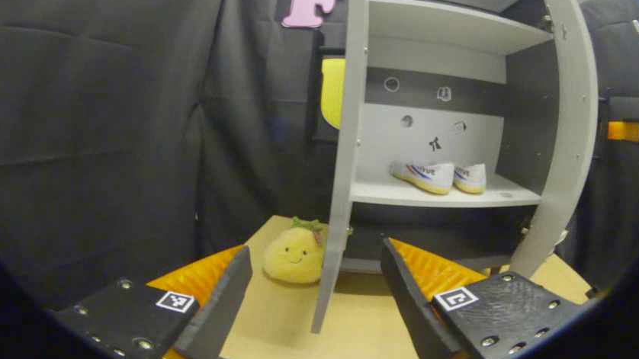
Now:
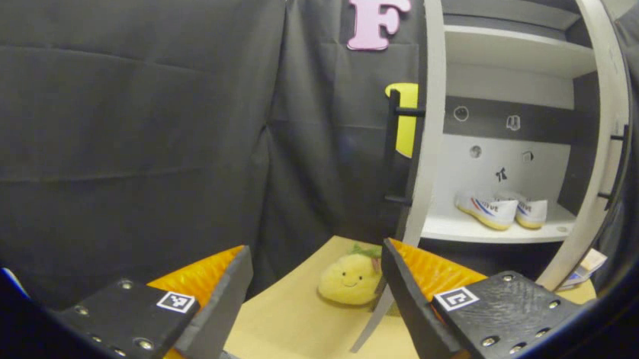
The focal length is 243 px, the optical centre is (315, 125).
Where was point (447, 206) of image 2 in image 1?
[383, 173]
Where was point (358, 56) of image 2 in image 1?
[291, 33]
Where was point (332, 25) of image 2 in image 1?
[269, 4]
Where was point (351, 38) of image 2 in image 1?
[287, 16]
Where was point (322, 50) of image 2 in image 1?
[256, 28]
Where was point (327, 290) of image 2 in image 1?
[273, 268]
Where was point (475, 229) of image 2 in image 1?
[413, 194]
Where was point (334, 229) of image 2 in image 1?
[272, 207]
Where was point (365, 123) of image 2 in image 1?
[296, 97]
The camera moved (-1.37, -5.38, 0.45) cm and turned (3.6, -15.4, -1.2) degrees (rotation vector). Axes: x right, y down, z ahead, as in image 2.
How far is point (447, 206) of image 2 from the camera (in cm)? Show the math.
In image 1: (383, 173)
Lens distortion: too large to triangulate
Estimated depth: about 57.4 cm
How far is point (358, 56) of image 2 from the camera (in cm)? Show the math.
In image 1: (291, 33)
Lens distortion: too large to triangulate
Estimated depth: about 104.5 cm
